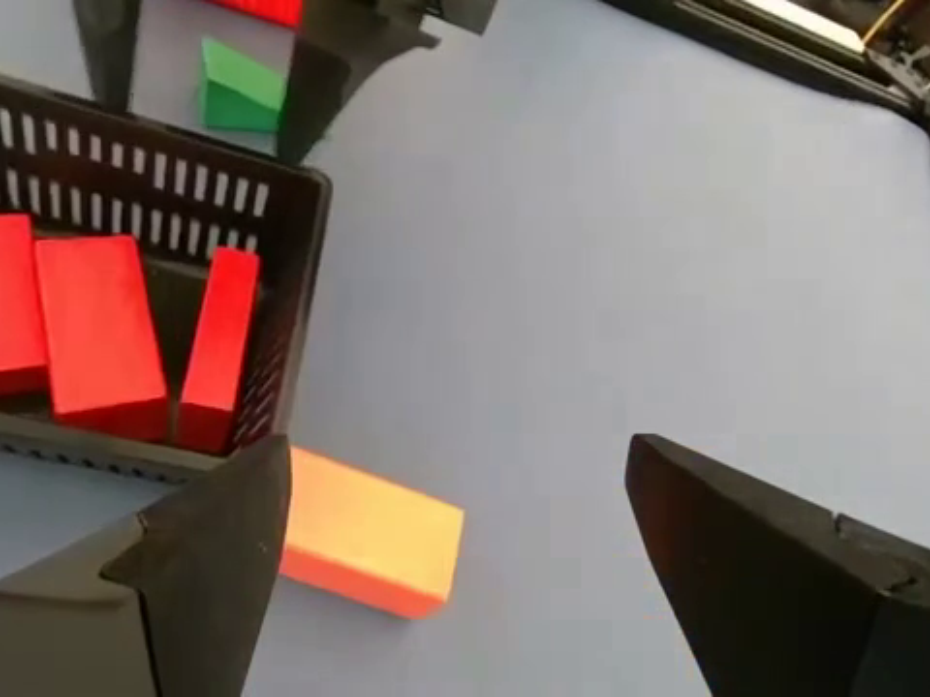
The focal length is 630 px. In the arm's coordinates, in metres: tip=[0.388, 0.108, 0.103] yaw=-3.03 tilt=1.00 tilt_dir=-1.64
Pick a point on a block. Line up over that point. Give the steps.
Block: at (371, 541)
Going straight down, the gripper lands at: (360, 576)
Error right in the picture ~ 0.002 m
Error up in the picture ~ 0.010 m
Picture right, in the arm's axes = (cos(yaw), sin(yaw)) = (cos(-3.03), sin(-3.03)) = (-0.994, -0.111)
Picture up, in the arm's axes = (-sin(yaw), cos(yaw)) = (0.111, -0.994)
Move = error right * picture right + error up * picture up = 0.002 * (-0.994, -0.111) + 0.010 * (0.111, -0.994) = (-0.001, -0.010) m
New position = tip + move = (0.388, 0.108) + (-0.001, -0.010) = (0.387, 0.098) m
Length of the move = sqrt((-0.001)**2 + (-0.010)**2) = 0.010 m
Lined up to begin with (within 0.02 m)? 0.010 < 0.02, so yes
